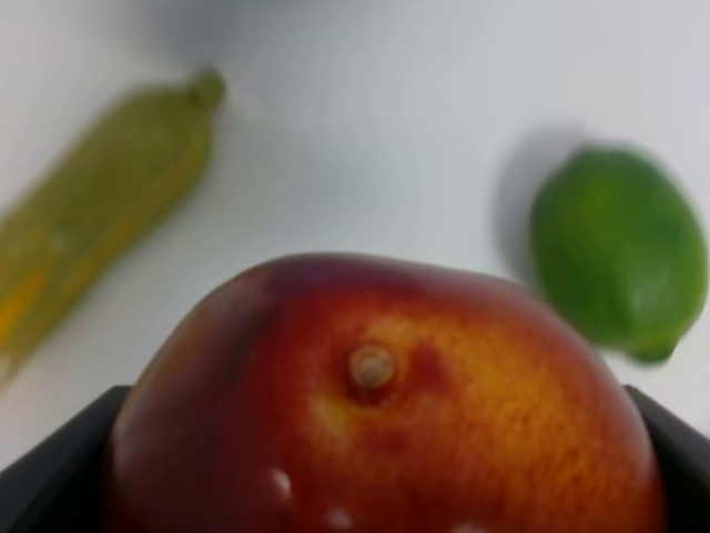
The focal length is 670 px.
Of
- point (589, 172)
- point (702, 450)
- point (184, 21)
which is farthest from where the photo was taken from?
point (184, 21)

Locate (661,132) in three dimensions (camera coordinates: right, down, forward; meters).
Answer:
(0.119, -0.053, 0.259)

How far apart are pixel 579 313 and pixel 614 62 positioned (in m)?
0.11

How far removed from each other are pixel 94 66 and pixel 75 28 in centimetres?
1.9

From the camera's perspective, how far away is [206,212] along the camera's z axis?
10.84 inches

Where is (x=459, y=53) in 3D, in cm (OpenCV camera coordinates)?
(4.3, -8.7, 26.8)

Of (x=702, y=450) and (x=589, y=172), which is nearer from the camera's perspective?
(x=702, y=450)

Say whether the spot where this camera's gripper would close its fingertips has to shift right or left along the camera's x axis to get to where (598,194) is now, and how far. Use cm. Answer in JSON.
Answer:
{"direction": "right", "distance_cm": 7.0}

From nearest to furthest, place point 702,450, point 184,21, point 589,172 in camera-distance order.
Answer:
point 702,450
point 589,172
point 184,21

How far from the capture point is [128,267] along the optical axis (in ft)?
0.91

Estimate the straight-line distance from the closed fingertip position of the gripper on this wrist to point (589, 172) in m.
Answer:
0.13

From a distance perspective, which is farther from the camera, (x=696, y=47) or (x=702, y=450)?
(x=696, y=47)

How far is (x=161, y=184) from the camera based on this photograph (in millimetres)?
263

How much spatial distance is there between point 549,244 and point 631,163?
0.04m

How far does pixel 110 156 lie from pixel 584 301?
0.18 meters

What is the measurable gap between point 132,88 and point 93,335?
4.08 inches

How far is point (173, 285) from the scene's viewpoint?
27.6 cm

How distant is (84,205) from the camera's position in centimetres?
25.2

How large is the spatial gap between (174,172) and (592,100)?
166 mm

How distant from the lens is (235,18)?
277 mm

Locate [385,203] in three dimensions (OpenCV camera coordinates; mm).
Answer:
(13, -27, 268)

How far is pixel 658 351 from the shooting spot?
0.735ft

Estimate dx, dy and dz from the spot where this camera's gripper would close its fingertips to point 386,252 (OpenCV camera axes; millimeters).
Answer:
(9, -38, 147)

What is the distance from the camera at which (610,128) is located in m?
0.26

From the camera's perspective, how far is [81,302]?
0.919ft

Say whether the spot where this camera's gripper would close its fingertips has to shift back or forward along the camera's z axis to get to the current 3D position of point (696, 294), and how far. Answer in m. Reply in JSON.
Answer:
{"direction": "forward", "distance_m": 0.087}
